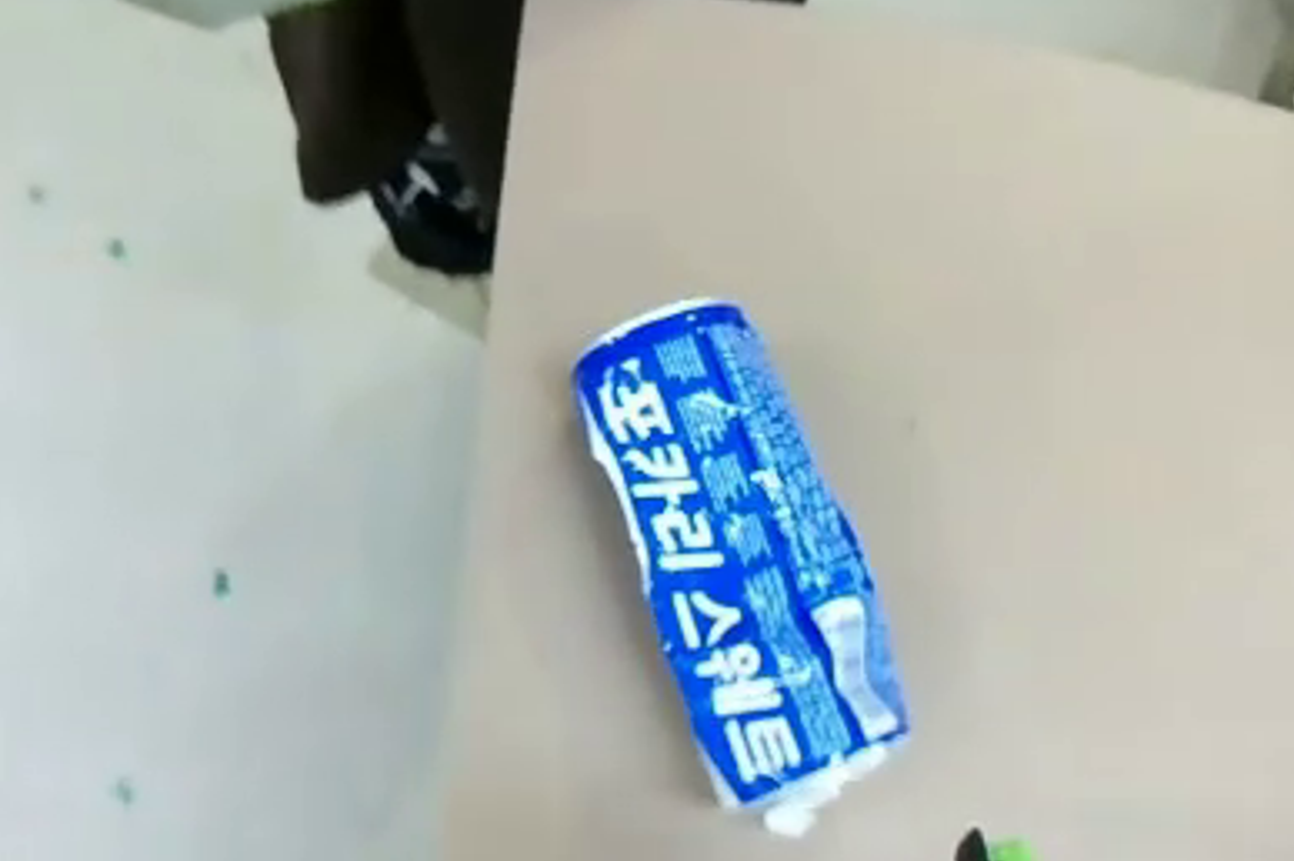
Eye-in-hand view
Measure the width of the blue can seen at 748,565 from the image. (in mm) Answer in JSON.
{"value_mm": 56}
how long is the blue can seen at 748,565
(in mm) Answer in JSON.
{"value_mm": 130}
